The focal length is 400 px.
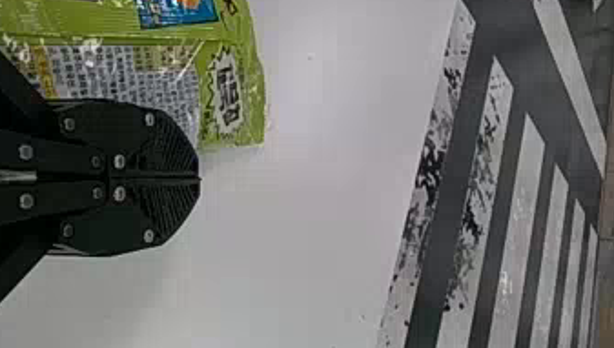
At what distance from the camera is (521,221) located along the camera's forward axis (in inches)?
116.47

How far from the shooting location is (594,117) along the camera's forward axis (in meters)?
4.798

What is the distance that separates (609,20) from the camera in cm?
543.5

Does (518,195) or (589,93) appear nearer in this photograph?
(518,195)

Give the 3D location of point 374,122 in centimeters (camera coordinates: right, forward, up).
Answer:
(6.8, 39.6, 5.1)

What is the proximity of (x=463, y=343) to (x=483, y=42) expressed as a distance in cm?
181.3

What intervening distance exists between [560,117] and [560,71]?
1.430 ft

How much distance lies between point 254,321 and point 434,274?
6.215ft

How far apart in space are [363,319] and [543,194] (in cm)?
354.9

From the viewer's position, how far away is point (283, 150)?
1.033ft

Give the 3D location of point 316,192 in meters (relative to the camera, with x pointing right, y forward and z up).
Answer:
(0.008, 0.340, -0.016)

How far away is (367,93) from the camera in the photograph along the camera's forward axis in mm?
388

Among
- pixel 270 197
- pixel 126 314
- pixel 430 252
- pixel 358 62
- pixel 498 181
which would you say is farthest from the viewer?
pixel 498 181

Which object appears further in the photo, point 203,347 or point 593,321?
point 593,321

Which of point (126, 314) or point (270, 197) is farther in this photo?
point (270, 197)

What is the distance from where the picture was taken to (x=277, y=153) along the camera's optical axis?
0.311m

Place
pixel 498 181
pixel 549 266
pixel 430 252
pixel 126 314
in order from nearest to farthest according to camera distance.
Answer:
pixel 126 314 → pixel 430 252 → pixel 498 181 → pixel 549 266

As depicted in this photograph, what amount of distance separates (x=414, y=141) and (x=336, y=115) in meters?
0.135

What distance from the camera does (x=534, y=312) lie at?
3.216 meters

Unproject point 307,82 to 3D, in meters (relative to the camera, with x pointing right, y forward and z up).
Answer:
(0.000, 0.331, 0.076)

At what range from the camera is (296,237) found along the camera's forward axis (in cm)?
32.4

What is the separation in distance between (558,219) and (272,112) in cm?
419.8

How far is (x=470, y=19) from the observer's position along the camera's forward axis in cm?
225.8
